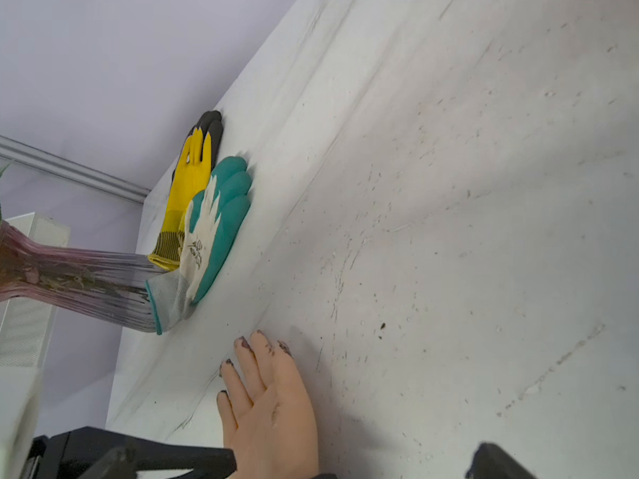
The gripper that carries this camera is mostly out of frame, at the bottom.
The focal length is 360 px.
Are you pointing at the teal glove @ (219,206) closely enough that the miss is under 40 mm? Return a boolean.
false
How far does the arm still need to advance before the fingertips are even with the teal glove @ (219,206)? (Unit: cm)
around 32.1 cm
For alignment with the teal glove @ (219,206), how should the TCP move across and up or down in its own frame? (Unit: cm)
left 9.3 cm; down 3.8 cm
